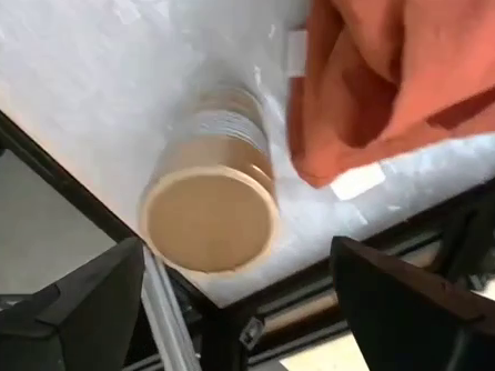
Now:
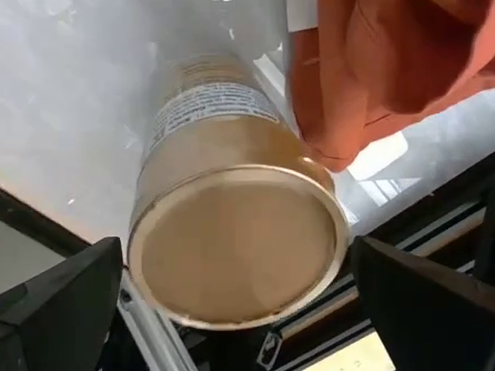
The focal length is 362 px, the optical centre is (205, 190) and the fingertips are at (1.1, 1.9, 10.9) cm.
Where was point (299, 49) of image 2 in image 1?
[294, 90]
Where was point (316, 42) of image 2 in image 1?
[303, 87]
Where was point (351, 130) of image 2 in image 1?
[327, 155]
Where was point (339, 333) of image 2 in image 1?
[316, 330]
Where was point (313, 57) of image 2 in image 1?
[301, 97]
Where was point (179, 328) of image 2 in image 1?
[180, 301]
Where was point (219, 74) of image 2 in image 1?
[226, 105]
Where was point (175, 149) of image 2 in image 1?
[179, 150]
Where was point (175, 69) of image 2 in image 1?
[200, 94]
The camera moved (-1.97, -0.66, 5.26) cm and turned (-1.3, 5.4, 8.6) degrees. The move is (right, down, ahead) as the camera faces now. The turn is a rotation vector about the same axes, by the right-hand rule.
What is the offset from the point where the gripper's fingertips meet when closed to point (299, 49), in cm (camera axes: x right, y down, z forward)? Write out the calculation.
Match in image 1: (294, 90)
Lens distortion: small
With the camera's turn undone = (294, 90) rotated by (1.3, -5.4, -8.6) degrees = (243, 73)
Parallax in x = 243 - 299 = -56 px
Pixels from centre = 243 - 205 = 38 px
Depth = (focal length · move right - pixels from centre · move ahead) / parallax = (362 · (-1.97) - 38 · 5.26) / (-56) = (-713.14 - 199.88) / (-56) = -913.02 / (-56) = 16.3 cm
Right of the camera = (x - centre x) · depth / focal length = (299 - 205) · 16.3 / 362 = 4.2 cm
Down from the camera = (y - centre y) · depth / focal length = (49 - 190) · 16.3 / 362 = -6.3 cm
Offset = (right, down, depth) - fingertips = (4.2, -6.3, 16.3) - (1.1, 1.9, 10.9) = (3.1, -8.2, 5.4) cm
Would closing now pinch that exact spot? no
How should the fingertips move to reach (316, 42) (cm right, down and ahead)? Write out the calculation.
Match in image 1: (303, 87)
Lens distortion: small
With the camera's turn undone = (303, 87) rotated by (1.3, -5.4, -8.6) degrees = (251, 69)
Parallax in x = 251 - 316 = -65 px
Pixels from centre = 251 - 205 = 46 px
Depth = (focal length · move right - pixels from centre · move ahead) / parallax = (362 · (-1.97) - 46 · 5.26) / (-65) = (-713.14 - 241.96) / (-65) = -955.1 / (-65) = 14.7 cm
Right of the camera = (x - centre x) · depth / focal length = (316 - 205) · 14.7 / 362 = 4.5 cm
Down from the camera = (y - centre y) · depth / focal length = (42 - 190) · 14.7 / 362 = -6.0 cm
Offset = (right, down, depth) - fingertips = (4.5, -6.0, 14.7) - (1.1, 1.9, 10.9) = (3.4, -7.9, 3.8) cm
Would closing now pinch that exact spot? no
